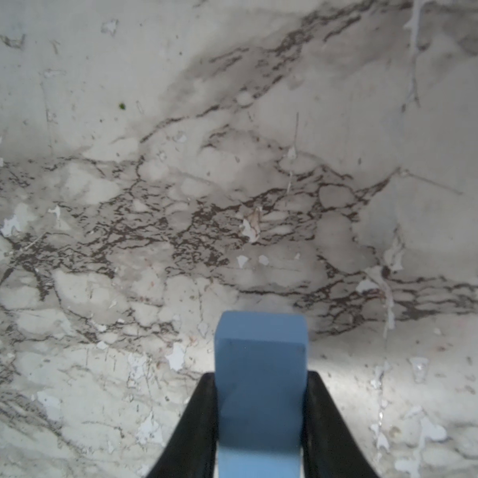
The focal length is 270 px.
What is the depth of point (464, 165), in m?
0.090
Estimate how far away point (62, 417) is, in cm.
14.0
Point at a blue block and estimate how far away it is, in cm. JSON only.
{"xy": [260, 342], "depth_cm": 8.2}
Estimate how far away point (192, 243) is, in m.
0.113
